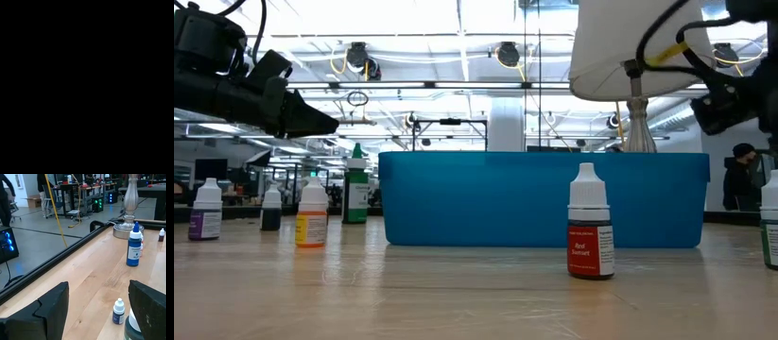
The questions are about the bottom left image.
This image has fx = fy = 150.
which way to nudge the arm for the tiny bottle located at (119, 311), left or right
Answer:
right
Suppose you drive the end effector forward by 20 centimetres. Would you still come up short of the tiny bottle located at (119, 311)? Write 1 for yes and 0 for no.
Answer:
0
